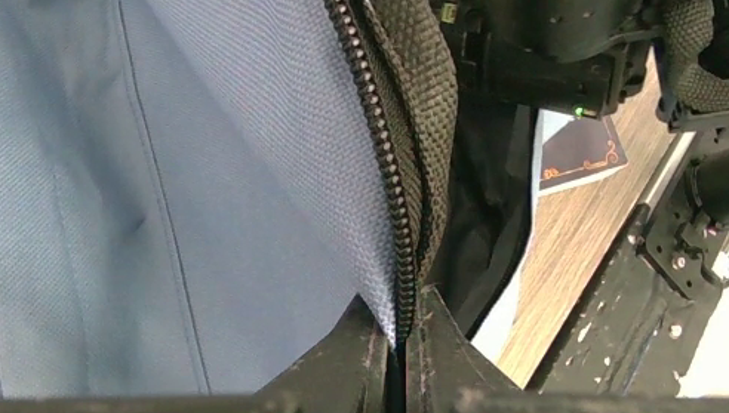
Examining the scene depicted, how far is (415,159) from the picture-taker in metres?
0.105

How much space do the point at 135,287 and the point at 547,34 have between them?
0.693 feet

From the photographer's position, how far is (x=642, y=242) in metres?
0.494

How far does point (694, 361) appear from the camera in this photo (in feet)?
1.609

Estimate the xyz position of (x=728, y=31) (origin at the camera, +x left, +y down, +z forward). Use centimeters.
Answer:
(-12.4, -6.0, 21.0)

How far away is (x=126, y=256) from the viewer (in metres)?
0.298

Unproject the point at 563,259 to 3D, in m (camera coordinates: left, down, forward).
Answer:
(-0.147, 0.039, 0.463)

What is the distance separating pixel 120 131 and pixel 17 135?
0.042 metres

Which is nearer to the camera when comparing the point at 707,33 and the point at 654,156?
the point at 707,33

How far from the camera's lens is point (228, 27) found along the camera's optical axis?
0.135 meters

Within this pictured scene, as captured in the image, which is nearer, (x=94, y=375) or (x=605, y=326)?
(x=94, y=375)

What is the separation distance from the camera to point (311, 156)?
0.393 feet

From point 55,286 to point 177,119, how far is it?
8.9 centimetres

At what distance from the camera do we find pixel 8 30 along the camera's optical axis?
0.291 m

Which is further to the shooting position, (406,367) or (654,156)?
(654,156)

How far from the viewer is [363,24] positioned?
0.102 m

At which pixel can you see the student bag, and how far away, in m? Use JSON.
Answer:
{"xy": [74, 151], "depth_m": 0.298}

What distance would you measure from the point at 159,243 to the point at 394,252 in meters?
0.216
